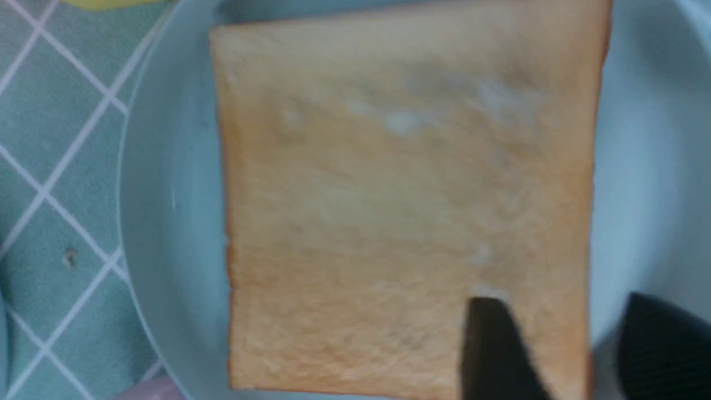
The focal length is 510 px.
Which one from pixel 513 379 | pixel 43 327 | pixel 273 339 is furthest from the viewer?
pixel 43 327

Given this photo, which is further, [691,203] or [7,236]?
[7,236]

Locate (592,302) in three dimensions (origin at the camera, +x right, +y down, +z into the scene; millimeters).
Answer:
(77, 33, 167)

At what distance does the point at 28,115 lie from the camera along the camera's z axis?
21.4 centimetres

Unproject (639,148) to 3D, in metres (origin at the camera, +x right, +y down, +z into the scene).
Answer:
(0.091, -0.017, 0.165)

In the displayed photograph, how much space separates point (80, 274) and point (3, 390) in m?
0.06

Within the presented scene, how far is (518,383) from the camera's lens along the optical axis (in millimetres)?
85

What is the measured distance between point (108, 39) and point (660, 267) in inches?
8.41

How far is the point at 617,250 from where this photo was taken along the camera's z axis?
6.55 inches

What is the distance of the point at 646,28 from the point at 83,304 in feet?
0.74

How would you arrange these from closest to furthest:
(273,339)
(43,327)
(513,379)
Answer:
(513,379)
(273,339)
(43,327)

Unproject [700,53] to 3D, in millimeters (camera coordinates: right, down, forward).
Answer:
(106, -45, 158)

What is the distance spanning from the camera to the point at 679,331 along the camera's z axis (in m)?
0.10

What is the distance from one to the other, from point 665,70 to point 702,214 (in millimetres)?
47

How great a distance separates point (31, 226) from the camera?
0.699ft

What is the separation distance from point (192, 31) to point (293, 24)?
0.147 feet

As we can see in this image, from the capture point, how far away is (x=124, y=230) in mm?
180

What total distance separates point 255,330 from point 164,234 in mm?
54

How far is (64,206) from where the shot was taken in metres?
0.21

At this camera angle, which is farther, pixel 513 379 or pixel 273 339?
pixel 273 339

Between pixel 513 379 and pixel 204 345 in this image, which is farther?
pixel 204 345

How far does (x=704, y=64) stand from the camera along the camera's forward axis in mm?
159

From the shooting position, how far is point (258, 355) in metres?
0.16
